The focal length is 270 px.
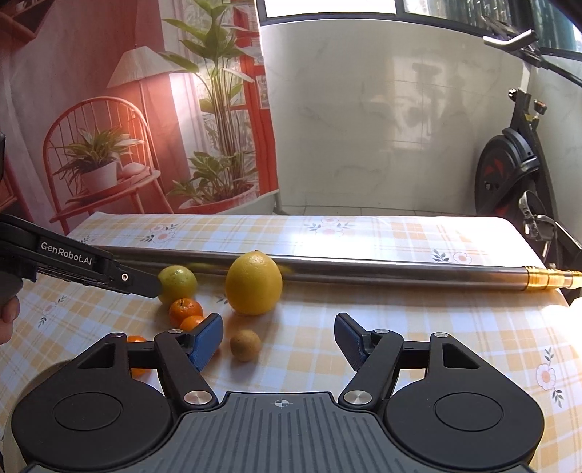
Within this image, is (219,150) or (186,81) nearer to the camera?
(186,81)

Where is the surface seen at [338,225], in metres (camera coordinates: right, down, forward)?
(0.087, -0.044, 0.400)

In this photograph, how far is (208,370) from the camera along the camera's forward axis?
0.225m

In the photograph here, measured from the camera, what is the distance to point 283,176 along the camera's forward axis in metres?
1.389

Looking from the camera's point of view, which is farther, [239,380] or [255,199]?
[255,199]

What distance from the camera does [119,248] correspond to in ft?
1.190

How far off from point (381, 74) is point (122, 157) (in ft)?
3.755

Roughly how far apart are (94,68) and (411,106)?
132.6 centimetres

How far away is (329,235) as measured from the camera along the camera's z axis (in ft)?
1.242

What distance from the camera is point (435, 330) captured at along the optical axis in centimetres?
22.2

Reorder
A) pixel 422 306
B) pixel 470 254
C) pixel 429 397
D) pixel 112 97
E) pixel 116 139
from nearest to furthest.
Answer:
pixel 429 397 < pixel 422 306 < pixel 470 254 < pixel 112 97 < pixel 116 139

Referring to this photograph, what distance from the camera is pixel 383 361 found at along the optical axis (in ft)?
0.238

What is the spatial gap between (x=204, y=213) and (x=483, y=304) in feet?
3.392

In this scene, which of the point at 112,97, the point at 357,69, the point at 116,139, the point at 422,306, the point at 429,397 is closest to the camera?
the point at 429,397

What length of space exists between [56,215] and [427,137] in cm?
164.7

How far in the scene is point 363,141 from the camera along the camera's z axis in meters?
1.203

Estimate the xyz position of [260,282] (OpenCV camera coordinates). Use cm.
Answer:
(-1.7, 2.5, 24.8)

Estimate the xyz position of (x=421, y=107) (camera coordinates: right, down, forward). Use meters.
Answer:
(0.673, -0.699, 1.023)

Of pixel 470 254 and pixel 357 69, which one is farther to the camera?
pixel 357 69

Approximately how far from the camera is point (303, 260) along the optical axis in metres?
0.291

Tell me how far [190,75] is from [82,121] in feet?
1.374

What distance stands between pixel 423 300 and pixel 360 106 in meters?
1.154

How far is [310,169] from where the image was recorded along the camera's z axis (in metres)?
1.346
